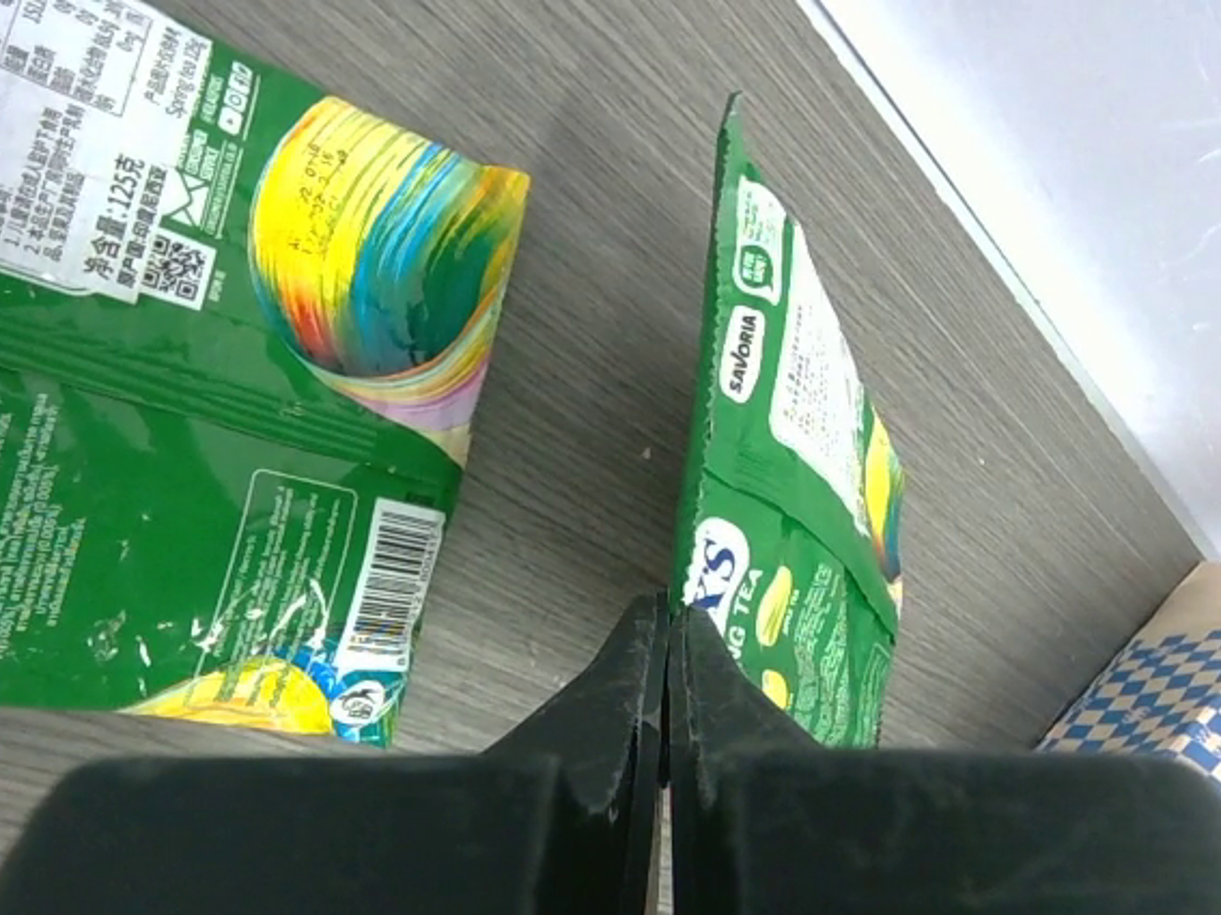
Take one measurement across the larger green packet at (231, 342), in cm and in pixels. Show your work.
Real size ≈ 12.5 cm
Opposite edges: (191, 715), (261, 64)
Apparent size = √((261 − 191)² + (715 − 64)²) = 655 px
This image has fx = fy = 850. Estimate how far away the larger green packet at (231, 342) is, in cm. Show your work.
Distance from the camera = focal length × real size ÷ apparent size = 850 × 12.5 ÷ 655 = 16.2 cm
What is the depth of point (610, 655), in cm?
11.3
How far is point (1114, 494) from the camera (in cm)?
42.8
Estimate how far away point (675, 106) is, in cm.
24.4
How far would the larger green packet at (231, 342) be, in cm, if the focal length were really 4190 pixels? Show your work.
Distance from the camera = focal length × real size ÷ apparent size = 4190 × 12.5 ÷ 655 = 80.0 cm
